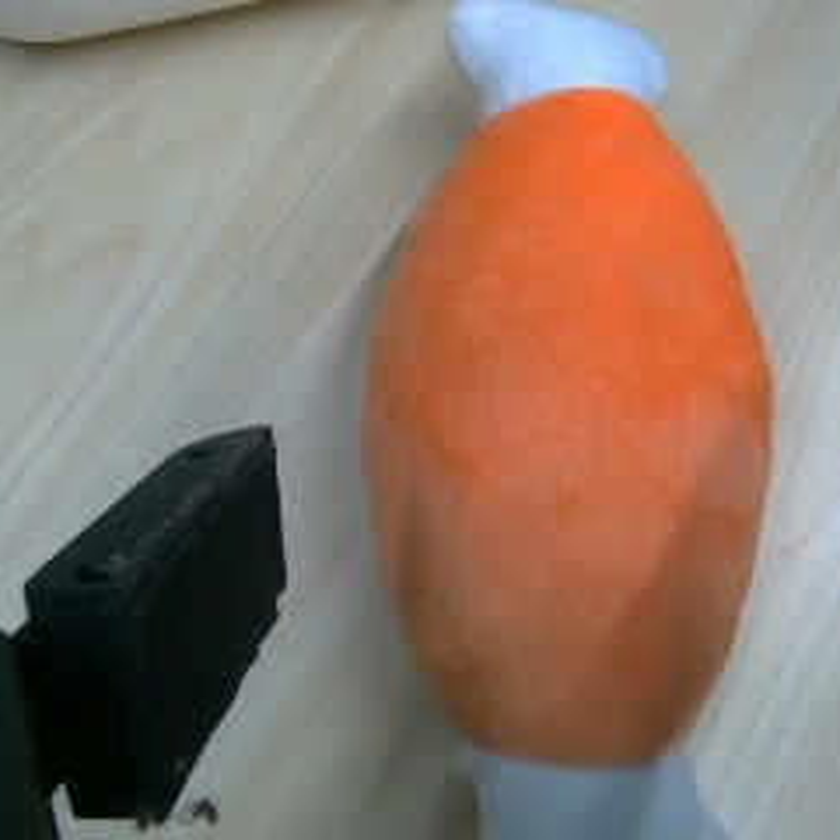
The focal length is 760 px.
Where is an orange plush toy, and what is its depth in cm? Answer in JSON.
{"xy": [568, 383], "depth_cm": 12.5}
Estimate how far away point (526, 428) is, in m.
0.123
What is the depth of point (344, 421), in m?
0.172
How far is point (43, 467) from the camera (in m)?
0.165
